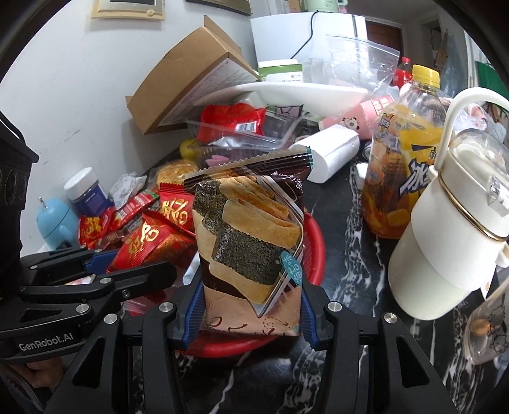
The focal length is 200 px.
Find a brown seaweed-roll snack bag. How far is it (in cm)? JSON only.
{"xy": [251, 242], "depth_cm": 9.0}
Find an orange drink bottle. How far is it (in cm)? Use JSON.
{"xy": [398, 159], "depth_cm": 13.3}
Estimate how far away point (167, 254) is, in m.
0.119
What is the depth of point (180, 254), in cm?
12.6
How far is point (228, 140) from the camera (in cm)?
35.3
